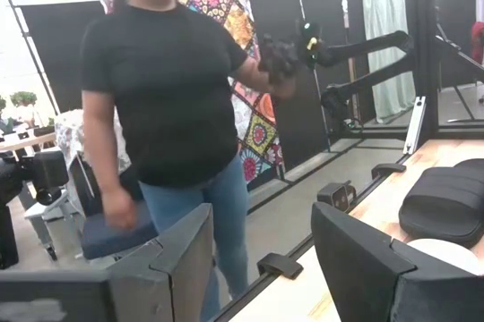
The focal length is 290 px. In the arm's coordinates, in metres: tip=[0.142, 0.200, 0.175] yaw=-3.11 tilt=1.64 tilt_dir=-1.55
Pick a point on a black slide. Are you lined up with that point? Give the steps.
Black slide: pixel (454, 196)
Going straight down, the gripper lands: below the picture
Offset right in the picture ~ 0.243 m
Offset up in the picture ~ 0.239 m
Picture right, in the arm's axes = (cos(yaw), sin(yaw)) = (cos(-3.11), sin(-3.11)) = (-1.000, -0.032)
Picture up, in the arm's axes = (-sin(yaw), cos(yaw)) = (0.032, -1.000)
Move = offset right * picture right + offset up * picture up = 0.243 * (-1.000, -0.032) + 0.239 * (0.032, -1.000) = (-0.235, -0.247) m
Target = tip + move = (0.142, 0.200) + (-0.235, -0.247) = (-0.093, -0.047) m
Length of the move = sqrt((-0.235)**2 + (-0.247)**2) = 0.341 m
Lined up (within 0.02 m)? 0.341 >= 0.02, so no
